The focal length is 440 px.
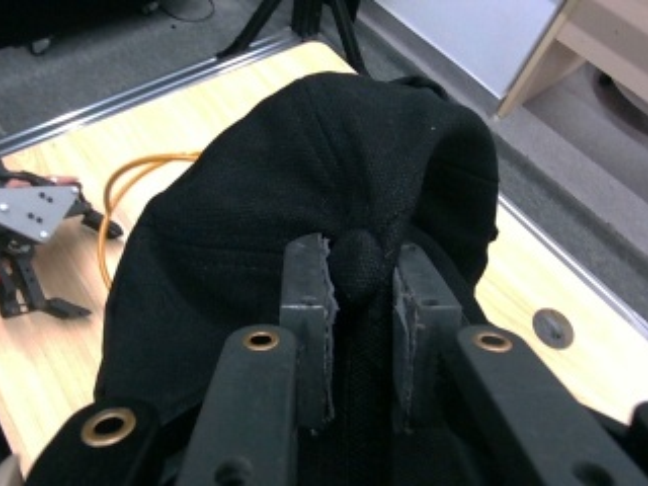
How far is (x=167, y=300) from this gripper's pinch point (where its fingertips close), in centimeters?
6.1

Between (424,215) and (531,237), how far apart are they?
1.549ft

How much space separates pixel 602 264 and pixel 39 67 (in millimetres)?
1907

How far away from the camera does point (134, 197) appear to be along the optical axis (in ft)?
1.70

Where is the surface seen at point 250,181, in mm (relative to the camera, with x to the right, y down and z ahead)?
(-21, -18, 126)

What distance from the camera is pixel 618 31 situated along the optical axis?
4.033ft

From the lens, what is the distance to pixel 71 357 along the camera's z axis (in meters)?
0.41

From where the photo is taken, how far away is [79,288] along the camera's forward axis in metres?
0.45

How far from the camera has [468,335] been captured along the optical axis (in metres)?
0.07

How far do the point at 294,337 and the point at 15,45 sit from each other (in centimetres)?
165.8

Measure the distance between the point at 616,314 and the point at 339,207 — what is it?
0.56 meters

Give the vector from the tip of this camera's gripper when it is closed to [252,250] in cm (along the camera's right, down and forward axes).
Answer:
(-2.5, -0.4, 0.8)

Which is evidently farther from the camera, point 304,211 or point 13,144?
point 13,144

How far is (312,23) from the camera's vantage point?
65.56 inches

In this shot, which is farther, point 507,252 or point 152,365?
point 507,252

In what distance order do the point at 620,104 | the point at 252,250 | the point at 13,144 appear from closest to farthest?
the point at 252,250, the point at 13,144, the point at 620,104

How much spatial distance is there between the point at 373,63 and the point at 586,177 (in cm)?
88.0

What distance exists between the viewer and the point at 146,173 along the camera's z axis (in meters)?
0.54

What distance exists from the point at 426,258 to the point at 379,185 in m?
0.02

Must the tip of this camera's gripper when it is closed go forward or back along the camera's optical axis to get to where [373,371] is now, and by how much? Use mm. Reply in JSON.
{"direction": "back", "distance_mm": 24}

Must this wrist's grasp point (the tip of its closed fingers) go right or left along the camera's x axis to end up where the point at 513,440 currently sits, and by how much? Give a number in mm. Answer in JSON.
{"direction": "right", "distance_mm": 16}

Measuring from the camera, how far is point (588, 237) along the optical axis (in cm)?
140.5

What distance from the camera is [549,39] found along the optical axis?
53.42 inches

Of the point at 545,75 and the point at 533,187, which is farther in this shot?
the point at 545,75

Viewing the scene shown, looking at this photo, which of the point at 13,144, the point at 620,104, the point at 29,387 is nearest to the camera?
the point at 29,387

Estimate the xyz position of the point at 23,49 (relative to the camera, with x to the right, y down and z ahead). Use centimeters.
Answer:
(-102.1, -65.7, 145.2)

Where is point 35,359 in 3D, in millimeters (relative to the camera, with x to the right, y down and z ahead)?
(-276, 111, 410)
